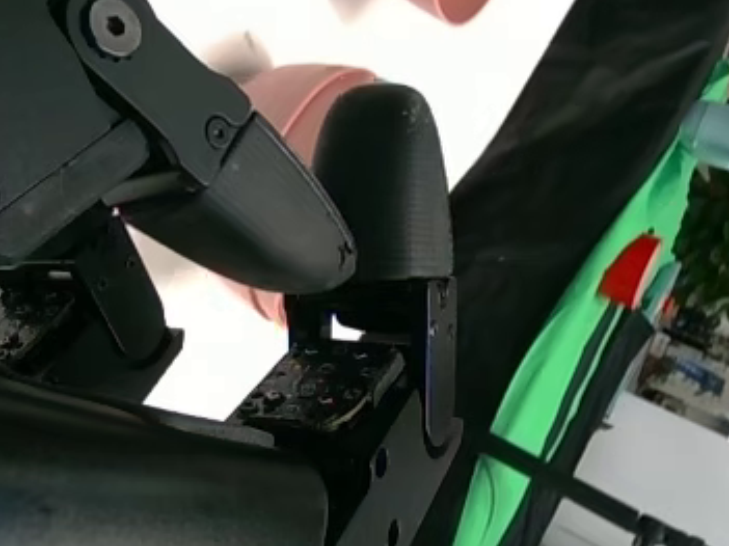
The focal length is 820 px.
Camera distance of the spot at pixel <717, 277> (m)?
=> Approximately 3.495 metres.
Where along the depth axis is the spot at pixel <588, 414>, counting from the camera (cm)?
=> Estimated at 130.5 centimetres.
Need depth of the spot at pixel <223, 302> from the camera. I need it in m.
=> That's 0.444 metres.
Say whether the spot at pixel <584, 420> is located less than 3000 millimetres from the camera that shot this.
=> Yes
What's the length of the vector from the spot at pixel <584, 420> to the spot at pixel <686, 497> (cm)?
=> Best guess: 73.2 centimetres.
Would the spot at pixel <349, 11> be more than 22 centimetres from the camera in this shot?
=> Yes
